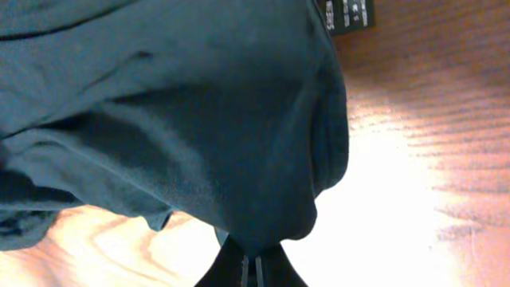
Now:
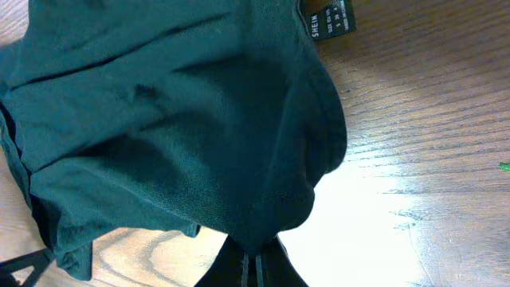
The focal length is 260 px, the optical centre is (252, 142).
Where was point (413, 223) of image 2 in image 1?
[478, 229]
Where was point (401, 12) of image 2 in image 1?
out of view
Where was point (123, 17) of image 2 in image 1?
out of view
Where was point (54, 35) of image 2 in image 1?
out of view
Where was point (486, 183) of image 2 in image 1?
out of view
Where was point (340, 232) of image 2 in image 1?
[378, 233]
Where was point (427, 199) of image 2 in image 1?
[503, 200]
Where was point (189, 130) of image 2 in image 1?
[195, 103]
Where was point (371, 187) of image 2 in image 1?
[425, 181]
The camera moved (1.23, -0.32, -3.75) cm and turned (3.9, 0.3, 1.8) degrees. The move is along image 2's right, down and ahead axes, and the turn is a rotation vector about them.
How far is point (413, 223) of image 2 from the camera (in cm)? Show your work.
Match in image 1: (478, 229)
Lens distortion: small
With the camera's turn undone = (478, 229) rotated by (-3.9, -0.3, -1.8) degrees = (484, 241)
Disparity in x = 484 - 413 = 71 px
Pixels from centre = 484 - 252 = 232 px
Depth = (focal length * move right - pixels from centre * move ahead) / disparity = (260 * 1.23 - 232 * (-3.75)) / 71 = (319.8 - (-870)) / 71 = 1189.8 / 71 = 16.8 cm
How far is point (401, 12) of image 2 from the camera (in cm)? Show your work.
Match in image 1: out of view, so can't triangulate
Estimated depth ~ 14.6 cm
